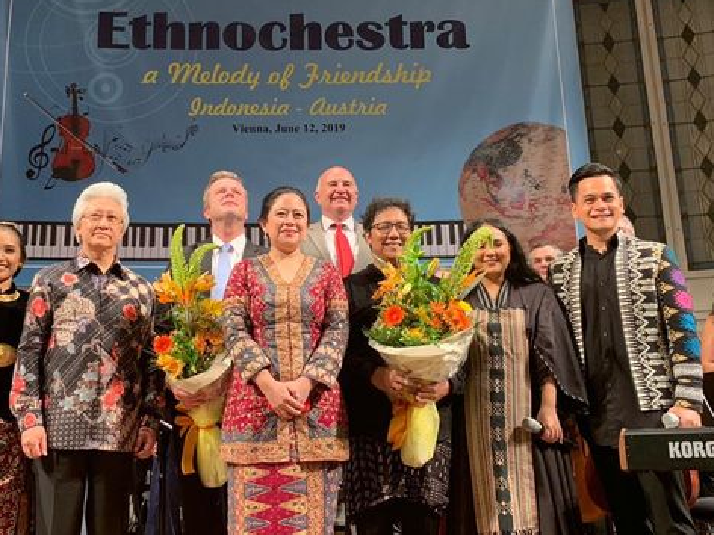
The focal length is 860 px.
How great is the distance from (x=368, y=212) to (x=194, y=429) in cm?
93

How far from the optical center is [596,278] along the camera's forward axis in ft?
9.54

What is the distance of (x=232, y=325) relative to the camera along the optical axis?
2517 mm

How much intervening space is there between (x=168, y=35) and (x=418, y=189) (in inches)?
80.2

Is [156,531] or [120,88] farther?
[120,88]

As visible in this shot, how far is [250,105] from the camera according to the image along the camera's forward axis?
19.2 feet

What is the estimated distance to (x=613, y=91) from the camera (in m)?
8.57

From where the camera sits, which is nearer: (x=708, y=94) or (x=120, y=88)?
(x=120, y=88)

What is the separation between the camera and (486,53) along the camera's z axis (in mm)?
5917

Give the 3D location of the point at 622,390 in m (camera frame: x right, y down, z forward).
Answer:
(0.82, 0.38, 2.76)

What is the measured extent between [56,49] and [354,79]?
204 centimetres

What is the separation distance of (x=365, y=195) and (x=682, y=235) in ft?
12.6

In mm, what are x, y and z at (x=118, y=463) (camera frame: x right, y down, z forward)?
(-716, 588, 2570)

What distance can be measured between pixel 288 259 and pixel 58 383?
0.78 meters

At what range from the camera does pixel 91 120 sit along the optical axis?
5618 mm

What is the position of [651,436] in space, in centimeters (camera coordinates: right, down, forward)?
(64, 36, 194)

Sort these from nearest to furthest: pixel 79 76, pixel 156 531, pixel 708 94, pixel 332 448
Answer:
1. pixel 332 448
2. pixel 156 531
3. pixel 79 76
4. pixel 708 94

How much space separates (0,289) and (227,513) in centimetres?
109

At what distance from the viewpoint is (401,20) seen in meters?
6.04

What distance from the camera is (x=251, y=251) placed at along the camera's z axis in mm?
3376

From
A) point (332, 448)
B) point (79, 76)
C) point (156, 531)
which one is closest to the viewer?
point (332, 448)

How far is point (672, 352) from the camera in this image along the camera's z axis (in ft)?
9.02
